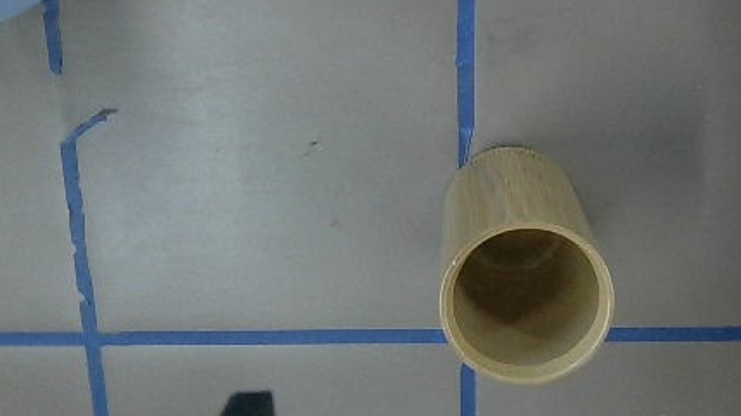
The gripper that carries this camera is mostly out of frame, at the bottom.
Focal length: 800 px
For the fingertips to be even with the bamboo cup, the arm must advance 29.3 centimetres.
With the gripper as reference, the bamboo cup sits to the right.
